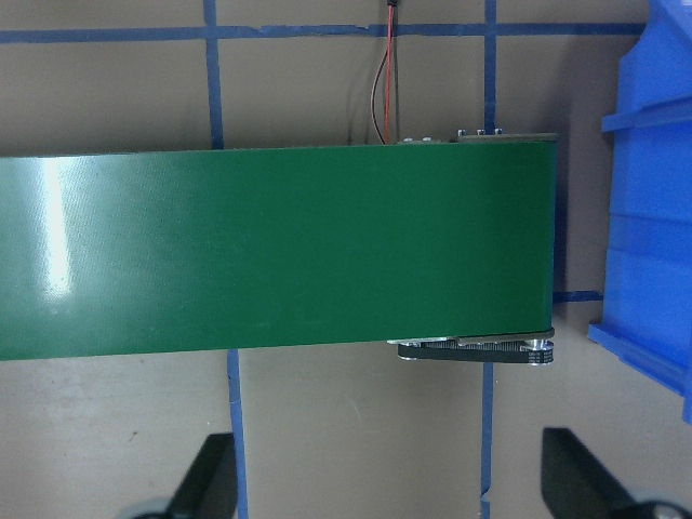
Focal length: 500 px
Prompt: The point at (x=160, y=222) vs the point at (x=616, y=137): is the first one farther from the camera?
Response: No

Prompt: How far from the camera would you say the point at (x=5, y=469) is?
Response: 458 mm

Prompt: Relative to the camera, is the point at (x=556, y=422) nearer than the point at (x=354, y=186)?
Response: No

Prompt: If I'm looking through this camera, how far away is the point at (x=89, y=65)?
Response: 412 mm

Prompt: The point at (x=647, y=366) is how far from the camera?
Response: 393 mm

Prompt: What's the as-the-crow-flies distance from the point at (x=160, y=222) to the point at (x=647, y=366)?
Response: 388 mm

